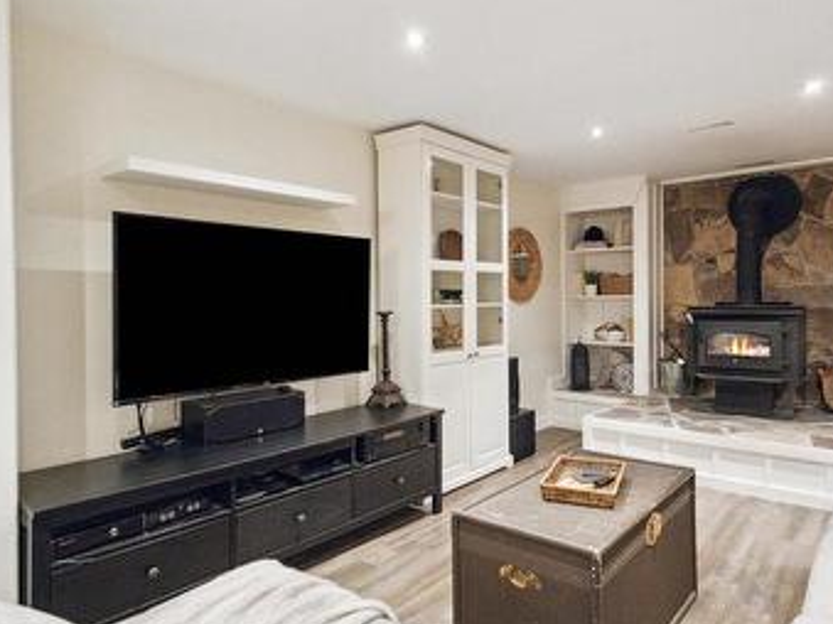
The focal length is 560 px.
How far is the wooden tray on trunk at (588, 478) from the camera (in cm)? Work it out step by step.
Opposite edges: (543, 475), (623, 485)
True size ≈ 27.9 cm
Apparent size = √((623 - 543)² + (485 - 475)²) = 81 px
Depth = focal length · true size / apparent size = 560 · 27.9 / 81 = 192.9 cm
